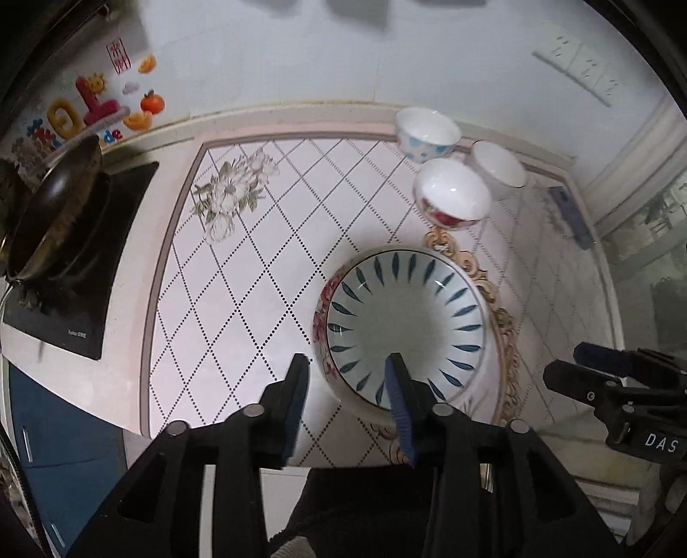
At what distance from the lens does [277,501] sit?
29.85 inches

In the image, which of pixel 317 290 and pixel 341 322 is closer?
pixel 341 322

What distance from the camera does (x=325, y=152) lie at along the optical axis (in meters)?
0.41

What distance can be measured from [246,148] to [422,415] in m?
0.49

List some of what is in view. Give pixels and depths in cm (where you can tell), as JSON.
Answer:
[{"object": "pan", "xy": [47, 215]}, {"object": "patterned bench", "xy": [241, 275], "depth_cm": 32.4}, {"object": "flowered plate", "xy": [324, 318], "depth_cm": 26.1}]

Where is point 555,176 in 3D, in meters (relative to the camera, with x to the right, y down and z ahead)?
(0.511, -0.282, 0.443)

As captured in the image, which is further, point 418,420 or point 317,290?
point 317,290

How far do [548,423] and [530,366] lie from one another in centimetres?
10.1

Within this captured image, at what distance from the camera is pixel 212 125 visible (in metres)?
0.41

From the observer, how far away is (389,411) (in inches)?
9.18

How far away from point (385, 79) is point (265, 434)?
0.51 m

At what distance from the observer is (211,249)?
336 mm

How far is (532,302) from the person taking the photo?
329 mm

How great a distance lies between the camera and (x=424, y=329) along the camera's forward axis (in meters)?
0.29

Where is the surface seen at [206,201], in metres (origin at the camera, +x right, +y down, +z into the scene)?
(-0.223, -0.147, 0.365)

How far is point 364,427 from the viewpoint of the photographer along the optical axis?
0.882 feet

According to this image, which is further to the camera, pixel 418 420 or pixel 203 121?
pixel 203 121

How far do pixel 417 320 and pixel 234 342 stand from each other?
0.717ft
